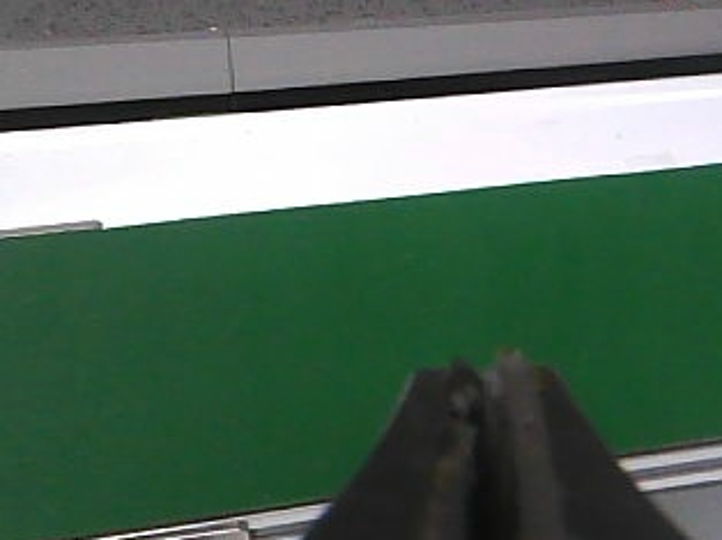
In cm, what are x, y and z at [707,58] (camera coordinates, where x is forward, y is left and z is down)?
(67.9, -21.5, -13.1)

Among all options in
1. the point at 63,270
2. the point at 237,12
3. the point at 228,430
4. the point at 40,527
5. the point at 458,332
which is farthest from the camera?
the point at 237,12

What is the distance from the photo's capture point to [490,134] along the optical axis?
63.5cm

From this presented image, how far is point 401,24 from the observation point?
62.6 cm

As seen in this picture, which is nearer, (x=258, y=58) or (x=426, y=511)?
(x=426, y=511)

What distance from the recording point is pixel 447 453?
0.10 meters

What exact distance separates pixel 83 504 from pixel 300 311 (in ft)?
0.34

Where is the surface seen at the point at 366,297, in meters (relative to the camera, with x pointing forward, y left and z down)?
(0.444, -0.002, 0.011)

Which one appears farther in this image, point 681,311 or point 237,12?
point 237,12

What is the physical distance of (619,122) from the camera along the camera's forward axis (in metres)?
0.64

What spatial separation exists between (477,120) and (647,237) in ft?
0.67

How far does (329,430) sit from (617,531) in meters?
0.32

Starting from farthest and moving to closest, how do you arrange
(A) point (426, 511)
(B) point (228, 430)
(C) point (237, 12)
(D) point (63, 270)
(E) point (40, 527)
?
1. (C) point (237, 12)
2. (D) point (63, 270)
3. (B) point (228, 430)
4. (E) point (40, 527)
5. (A) point (426, 511)

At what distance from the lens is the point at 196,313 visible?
442mm

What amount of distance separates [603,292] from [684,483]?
3.18 inches

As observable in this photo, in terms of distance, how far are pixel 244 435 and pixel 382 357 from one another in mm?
58

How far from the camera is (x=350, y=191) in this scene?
0.60 metres

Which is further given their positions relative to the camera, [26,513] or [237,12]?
[237,12]

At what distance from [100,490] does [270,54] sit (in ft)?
1.07

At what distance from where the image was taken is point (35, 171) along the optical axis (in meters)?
0.62

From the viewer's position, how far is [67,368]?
0.42 meters

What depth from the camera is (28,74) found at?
2.083 ft

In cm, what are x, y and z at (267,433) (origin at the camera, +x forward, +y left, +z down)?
(39.8, 3.1, 5.5)
